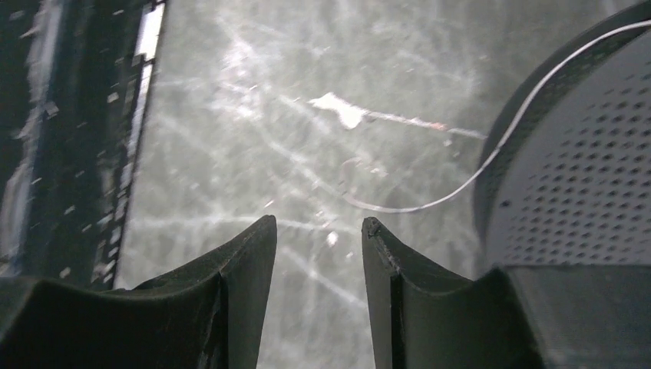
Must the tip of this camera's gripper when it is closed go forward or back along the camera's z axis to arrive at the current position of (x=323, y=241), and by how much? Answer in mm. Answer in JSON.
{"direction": "forward", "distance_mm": 68}

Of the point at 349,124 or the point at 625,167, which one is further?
the point at 349,124

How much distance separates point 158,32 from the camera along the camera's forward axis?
213 millimetres

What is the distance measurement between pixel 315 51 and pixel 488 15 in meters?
0.114

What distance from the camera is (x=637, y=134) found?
0.399ft

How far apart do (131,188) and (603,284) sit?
24.1 cm

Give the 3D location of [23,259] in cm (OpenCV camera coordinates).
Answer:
(-20.0, 4.9, 21.3)

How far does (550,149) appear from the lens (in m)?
0.127

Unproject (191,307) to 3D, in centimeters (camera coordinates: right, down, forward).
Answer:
(-2.5, 2.3, 6.0)

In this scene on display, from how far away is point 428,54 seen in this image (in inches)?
8.41

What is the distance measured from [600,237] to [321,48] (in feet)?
0.587

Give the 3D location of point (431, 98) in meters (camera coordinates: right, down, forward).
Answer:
(0.064, -0.055, 0.214)

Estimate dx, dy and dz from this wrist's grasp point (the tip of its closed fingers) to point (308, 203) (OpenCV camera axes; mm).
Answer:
(-9, -6, 67)

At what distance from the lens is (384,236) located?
11.3cm

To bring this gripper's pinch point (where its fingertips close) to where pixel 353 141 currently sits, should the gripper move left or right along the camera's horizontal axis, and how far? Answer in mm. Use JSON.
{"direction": "right", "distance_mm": 20}

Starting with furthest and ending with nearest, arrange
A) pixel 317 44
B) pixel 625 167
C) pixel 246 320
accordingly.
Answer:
pixel 317 44, pixel 625 167, pixel 246 320

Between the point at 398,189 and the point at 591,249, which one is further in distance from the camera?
the point at 398,189

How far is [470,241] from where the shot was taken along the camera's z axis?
21.7 cm

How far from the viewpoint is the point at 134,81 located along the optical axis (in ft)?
0.699

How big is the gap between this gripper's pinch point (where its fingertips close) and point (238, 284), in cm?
6.4

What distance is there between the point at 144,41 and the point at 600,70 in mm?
241

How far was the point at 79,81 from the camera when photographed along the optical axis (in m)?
0.211

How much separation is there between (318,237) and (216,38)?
144 mm

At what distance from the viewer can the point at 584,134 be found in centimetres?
12.3

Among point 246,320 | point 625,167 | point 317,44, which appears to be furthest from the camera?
point 317,44

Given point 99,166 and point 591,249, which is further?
point 99,166

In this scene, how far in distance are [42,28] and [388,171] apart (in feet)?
0.775
